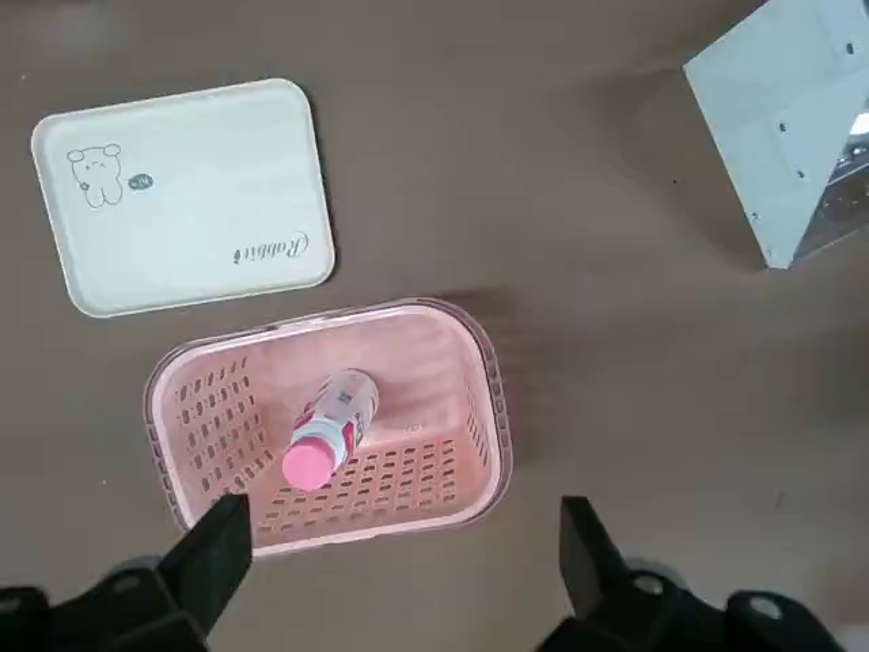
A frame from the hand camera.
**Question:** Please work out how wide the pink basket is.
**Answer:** 20.0cm

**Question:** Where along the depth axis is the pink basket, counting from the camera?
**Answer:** 55.2cm

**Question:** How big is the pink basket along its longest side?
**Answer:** 29.9cm

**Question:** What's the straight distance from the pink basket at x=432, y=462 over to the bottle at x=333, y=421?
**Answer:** 14.5cm

